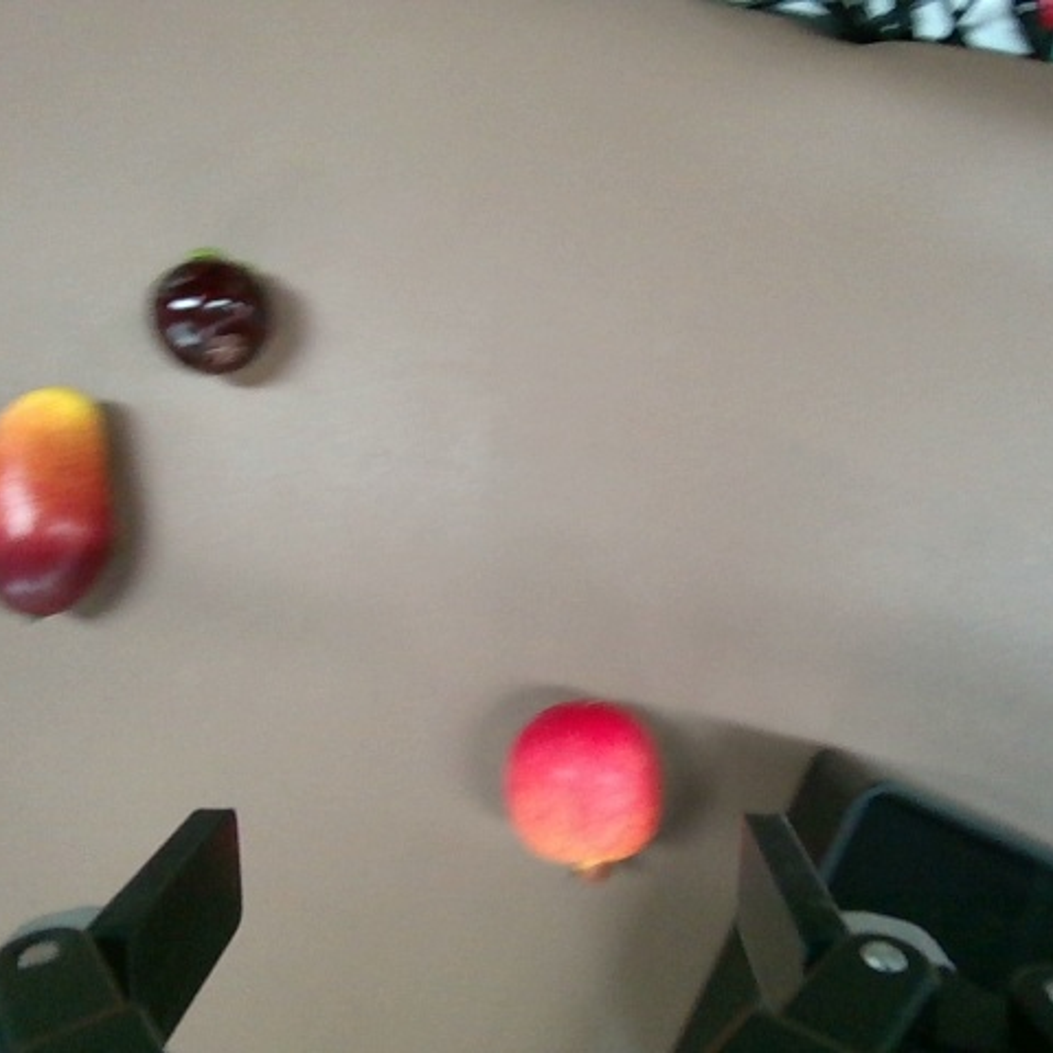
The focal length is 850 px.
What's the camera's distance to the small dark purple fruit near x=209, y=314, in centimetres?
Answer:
approximately 42.3 cm
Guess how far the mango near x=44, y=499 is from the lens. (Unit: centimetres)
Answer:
approximately 43.0 cm
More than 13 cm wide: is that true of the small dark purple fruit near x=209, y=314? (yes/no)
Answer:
no
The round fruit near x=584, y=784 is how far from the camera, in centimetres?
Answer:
approximately 38.3 cm
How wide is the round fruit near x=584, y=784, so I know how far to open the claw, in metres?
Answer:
approximately 0.078 m
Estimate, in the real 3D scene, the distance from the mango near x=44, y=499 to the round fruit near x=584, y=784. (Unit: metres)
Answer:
approximately 0.306 m
